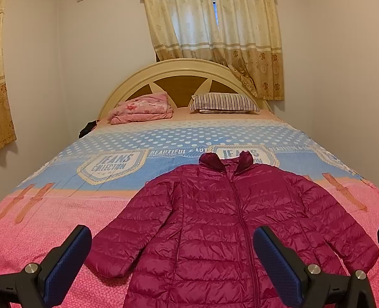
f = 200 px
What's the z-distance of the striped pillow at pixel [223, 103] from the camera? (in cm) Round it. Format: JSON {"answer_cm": 174}
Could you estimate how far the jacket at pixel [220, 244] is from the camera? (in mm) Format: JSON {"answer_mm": 371}
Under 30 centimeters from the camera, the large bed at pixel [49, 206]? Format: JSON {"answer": false}
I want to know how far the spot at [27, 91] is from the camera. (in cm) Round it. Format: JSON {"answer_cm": 136}
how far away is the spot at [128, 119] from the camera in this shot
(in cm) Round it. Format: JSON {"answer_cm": 160}
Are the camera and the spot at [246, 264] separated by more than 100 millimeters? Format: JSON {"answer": true}
